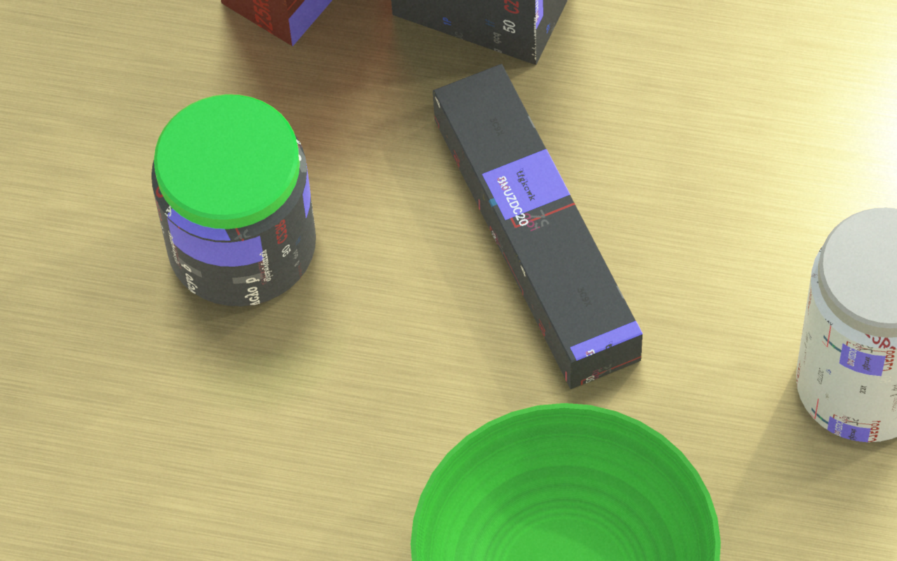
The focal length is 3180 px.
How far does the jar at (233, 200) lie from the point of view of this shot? About 1.79 metres
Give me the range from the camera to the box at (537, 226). About 1.85 metres
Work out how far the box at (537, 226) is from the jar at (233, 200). About 0.19 metres
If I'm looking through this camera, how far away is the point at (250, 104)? About 1.82 metres
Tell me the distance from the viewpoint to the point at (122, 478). About 1.83 metres
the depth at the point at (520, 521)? About 1.80 metres
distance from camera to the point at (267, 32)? About 1.96 metres
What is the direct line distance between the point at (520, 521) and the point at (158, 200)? About 0.27 metres
